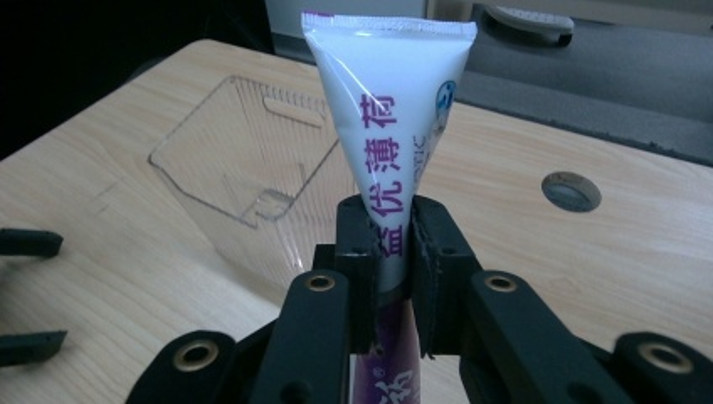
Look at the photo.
In the comparison between the spot at (676, 110) and the spot at (444, 169), the closer to the camera is the spot at (444, 169).
Between the spot at (259, 212) and the spot at (574, 74), the one closer to the camera is the spot at (259, 212).
The estimated depth of the spot at (611, 169) from the camera is 34.3cm.
The vector from the spot at (611, 169) to the spot at (226, 26) has a length of 140.5cm.
From the lens, the spot at (507, 211) is about 31.9cm away.
The spot at (226, 26) sits 136.5cm from the camera.
Taking depth into account, the spot at (574, 74) and the spot at (676, 110) are 35.9cm apart.
